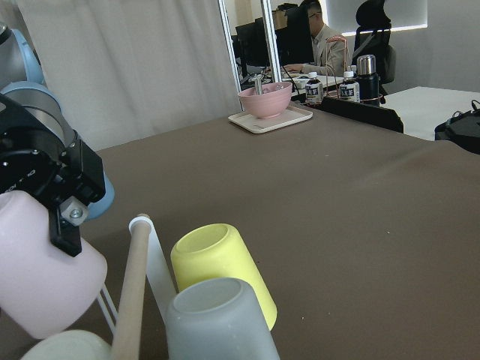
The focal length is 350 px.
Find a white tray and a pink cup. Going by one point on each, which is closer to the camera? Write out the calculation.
White tray: pixel (292, 115), depth ≈ 119.0 cm
Pink cup: pixel (49, 286), depth ≈ 23.1 cm
Compare the depths: 23.1 < 119.0
Closer to the camera: pink cup
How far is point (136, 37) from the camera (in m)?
1.757
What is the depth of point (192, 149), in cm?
107.9
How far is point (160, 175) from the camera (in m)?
0.921
